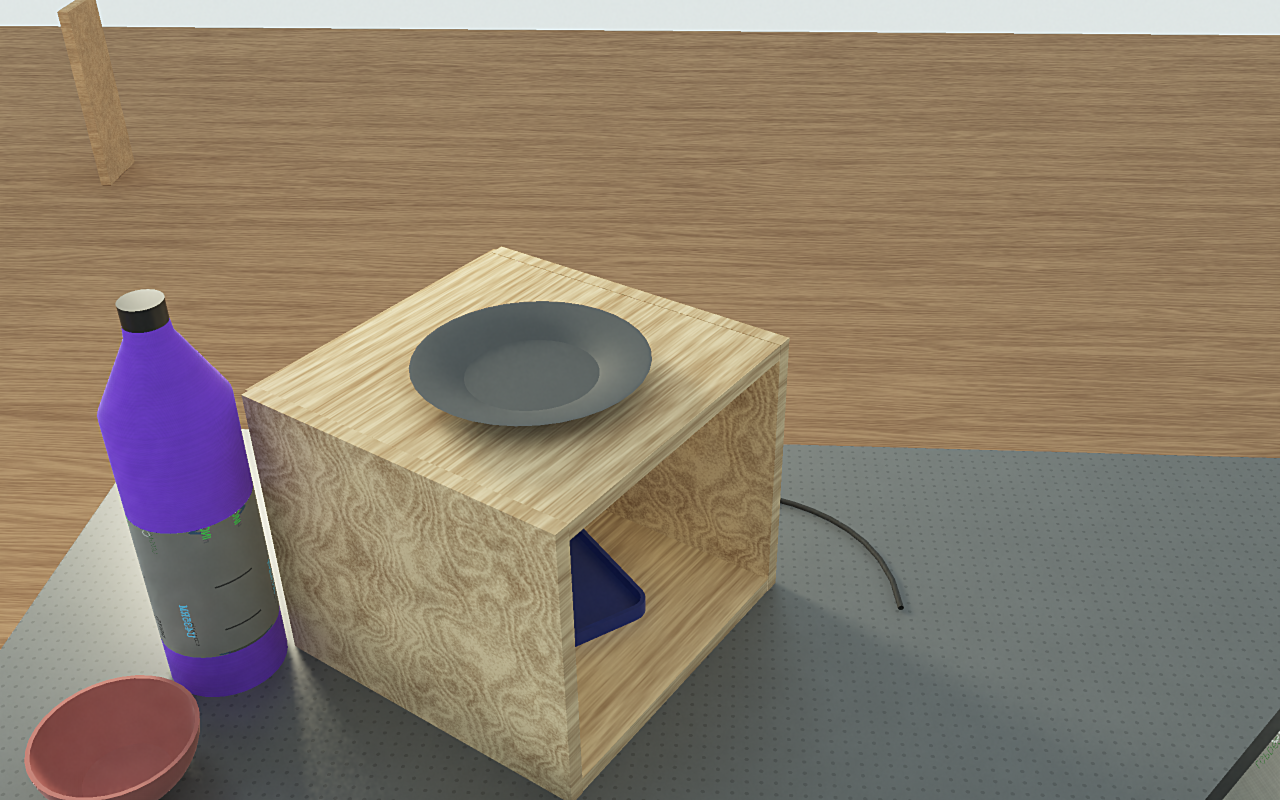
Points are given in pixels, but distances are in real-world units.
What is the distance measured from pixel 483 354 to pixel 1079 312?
263.2cm

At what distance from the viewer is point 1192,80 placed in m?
4.680

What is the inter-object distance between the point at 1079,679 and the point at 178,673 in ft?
2.202

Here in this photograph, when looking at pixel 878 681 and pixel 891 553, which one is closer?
pixel 878 681

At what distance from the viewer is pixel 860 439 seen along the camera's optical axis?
9.130 feet

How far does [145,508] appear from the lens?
0.868 meters

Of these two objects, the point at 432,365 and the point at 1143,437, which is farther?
the point at 1143,437

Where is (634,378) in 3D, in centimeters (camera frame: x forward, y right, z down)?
(86.4, -0.4, -1.4)

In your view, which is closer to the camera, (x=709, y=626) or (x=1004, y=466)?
(x=709, y=626)

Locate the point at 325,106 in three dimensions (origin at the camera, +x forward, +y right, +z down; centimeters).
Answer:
(457.1, -111.4, -103.9)

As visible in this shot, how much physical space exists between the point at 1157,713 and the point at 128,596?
0.806 metres

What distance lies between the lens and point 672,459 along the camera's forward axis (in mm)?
1047

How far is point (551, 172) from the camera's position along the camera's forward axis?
4.042 metres

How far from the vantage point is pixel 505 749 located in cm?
89.1

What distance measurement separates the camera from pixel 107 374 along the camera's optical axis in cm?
305.2

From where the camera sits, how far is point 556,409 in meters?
0.845

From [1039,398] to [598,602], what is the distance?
2.114 meters

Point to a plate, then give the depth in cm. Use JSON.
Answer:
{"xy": [530, 363], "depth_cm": 90.3}
